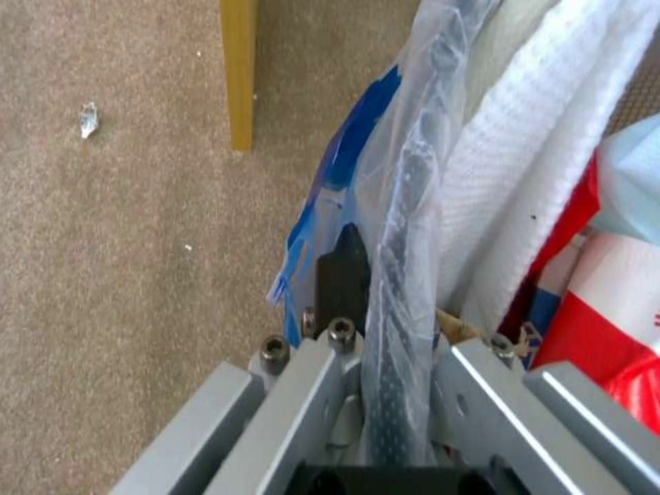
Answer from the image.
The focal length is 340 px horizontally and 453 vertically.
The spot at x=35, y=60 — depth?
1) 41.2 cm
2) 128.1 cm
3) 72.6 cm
1) 41.2 cm
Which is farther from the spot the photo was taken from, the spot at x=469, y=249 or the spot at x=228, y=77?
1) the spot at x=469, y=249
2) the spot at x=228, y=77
2) the spot at x=228, y=77
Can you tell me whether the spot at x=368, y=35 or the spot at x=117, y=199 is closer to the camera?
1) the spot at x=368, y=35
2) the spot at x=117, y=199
2) the spot at x=117, y=199
